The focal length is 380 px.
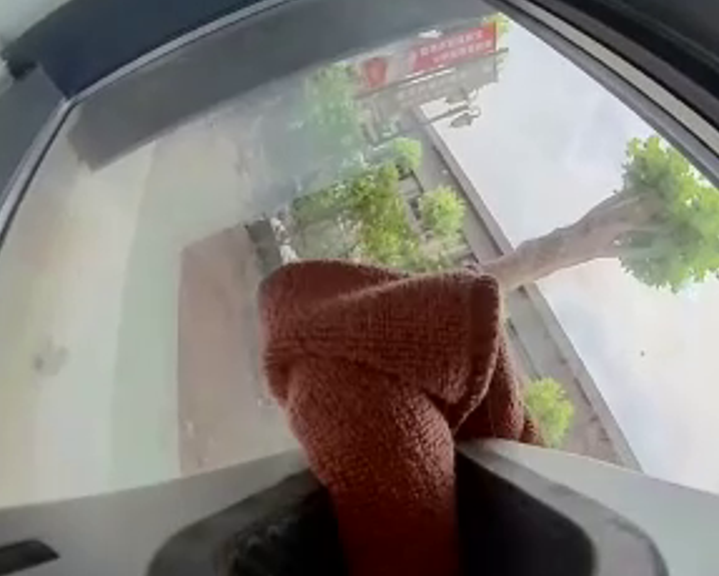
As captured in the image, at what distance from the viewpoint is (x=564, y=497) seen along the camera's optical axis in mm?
63

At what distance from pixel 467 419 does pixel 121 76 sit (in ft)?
2.019

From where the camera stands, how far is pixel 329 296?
10.0cm

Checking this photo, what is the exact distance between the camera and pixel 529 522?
0.066 metres

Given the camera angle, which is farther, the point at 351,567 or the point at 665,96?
the point at 665,96

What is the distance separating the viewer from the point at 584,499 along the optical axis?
6.1 cm

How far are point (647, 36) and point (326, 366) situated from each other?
0.881ft

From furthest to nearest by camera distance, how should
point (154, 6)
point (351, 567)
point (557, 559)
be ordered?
point (154, 6), point (351, 567), point (557, 559)

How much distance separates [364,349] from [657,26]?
281 millimetres

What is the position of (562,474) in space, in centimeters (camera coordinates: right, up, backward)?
(4.3, -4.2, -7.2)

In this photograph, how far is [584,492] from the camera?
63 mm

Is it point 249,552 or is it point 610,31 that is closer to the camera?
point 249,552

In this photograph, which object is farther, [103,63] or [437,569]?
[103,63]

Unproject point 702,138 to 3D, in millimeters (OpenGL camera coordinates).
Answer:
(190, 81, -150)

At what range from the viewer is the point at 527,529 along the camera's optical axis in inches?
2.62

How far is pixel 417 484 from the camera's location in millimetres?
79

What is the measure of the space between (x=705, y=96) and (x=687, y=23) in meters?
0.063

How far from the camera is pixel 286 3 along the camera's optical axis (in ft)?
1.419

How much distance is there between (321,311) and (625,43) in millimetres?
256

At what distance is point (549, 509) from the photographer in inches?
2.40

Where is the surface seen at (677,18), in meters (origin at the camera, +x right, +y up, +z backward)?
(0.198, 0.169, -0.152)

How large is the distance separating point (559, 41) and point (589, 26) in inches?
1.56

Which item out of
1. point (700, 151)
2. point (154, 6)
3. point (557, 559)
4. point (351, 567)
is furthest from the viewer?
point (154, 6)
